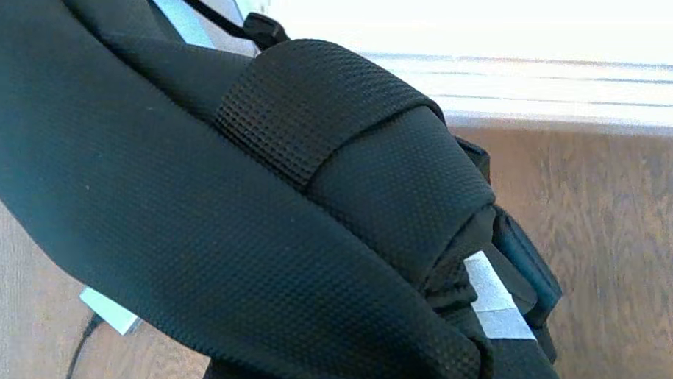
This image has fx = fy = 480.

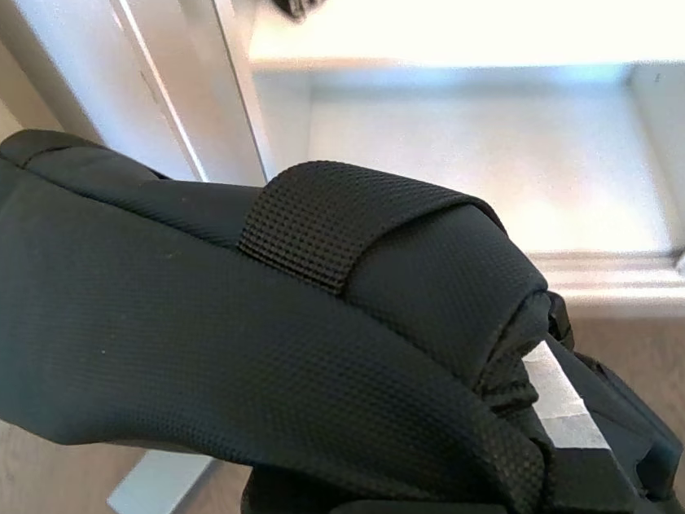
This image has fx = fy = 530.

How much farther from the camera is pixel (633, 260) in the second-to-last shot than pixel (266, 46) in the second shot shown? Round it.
17cm

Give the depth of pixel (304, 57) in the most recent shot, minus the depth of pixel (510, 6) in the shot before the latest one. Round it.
-16cm

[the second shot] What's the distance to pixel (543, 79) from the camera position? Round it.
~127cm

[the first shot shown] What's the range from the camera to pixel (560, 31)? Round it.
~82cm

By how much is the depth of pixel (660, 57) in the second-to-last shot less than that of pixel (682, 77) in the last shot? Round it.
20cm

